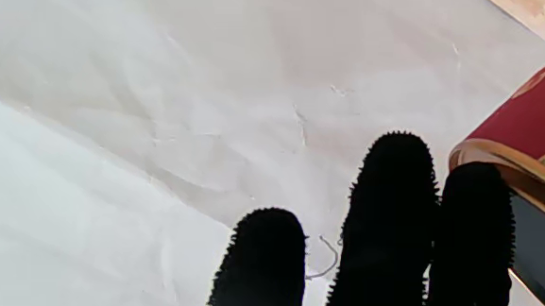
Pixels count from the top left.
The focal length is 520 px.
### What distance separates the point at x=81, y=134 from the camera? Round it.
~32 cm

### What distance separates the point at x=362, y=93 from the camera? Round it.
~35 cm

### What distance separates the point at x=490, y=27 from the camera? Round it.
~35 cm

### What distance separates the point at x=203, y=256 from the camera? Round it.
~32 cm

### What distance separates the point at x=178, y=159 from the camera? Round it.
~33 cm

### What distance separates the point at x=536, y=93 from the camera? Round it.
~11 cm

